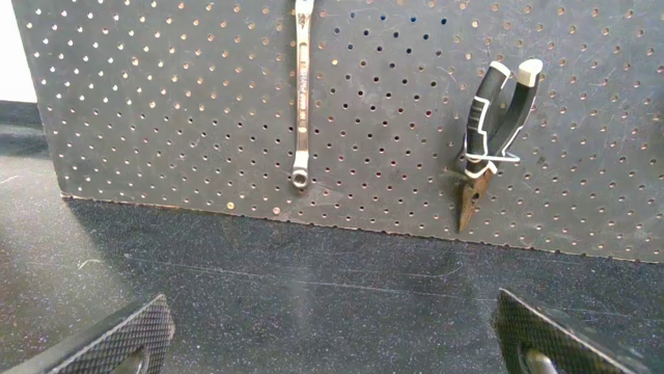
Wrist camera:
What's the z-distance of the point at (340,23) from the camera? Depth: 29.3cm.
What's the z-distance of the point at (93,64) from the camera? Depth: 33.4cm.
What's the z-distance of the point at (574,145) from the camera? Depth: 30.7cm.
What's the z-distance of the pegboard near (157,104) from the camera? Depth: 34.2cm.
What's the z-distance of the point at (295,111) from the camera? Depth: 32.7cm.
